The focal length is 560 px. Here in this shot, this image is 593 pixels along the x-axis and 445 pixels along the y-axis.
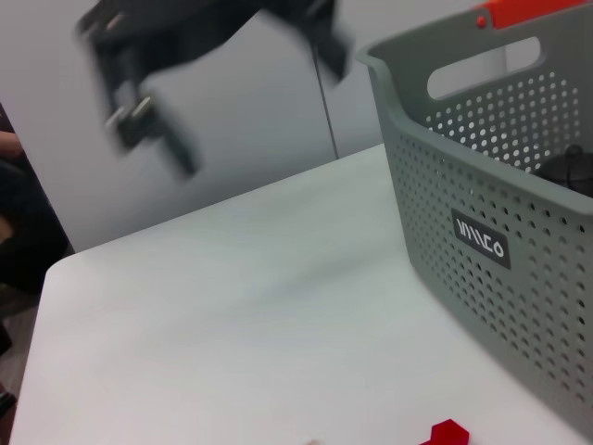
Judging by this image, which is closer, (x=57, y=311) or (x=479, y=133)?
(x=479, y=133)

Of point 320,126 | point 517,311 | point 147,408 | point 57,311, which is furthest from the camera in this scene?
point 320,126

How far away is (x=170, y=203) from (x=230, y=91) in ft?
0.580

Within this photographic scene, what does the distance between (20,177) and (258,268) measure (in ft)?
5.801

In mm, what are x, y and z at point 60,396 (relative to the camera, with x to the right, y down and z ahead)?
(-200, 141, 469)

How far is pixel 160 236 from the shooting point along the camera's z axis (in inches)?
27.30

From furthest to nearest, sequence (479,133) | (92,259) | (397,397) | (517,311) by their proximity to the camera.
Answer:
(92,259) > (479,133) > (397,397) > (517,311)

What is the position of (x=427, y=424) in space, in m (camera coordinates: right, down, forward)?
(0.078, 0.123, 0.350)

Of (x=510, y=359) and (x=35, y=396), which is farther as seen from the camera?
(x=35, y=396)

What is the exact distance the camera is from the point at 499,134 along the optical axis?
50.8 cm

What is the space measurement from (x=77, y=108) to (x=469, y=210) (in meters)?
0.556

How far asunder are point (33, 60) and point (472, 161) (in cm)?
58.5

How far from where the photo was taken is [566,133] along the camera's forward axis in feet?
1.711

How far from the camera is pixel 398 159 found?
1.378 feet

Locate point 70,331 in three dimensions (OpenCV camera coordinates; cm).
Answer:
(-22.6, 10.3, 55.4)

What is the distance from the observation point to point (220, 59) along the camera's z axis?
0.725m

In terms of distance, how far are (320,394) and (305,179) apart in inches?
15.26

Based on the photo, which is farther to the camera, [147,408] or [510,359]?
[147,408]

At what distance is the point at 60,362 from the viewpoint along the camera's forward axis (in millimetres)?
510

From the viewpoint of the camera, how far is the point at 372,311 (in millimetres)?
460

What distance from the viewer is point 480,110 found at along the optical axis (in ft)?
1.629

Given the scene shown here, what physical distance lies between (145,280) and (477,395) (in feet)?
1.237

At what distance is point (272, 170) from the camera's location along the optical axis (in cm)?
79.9
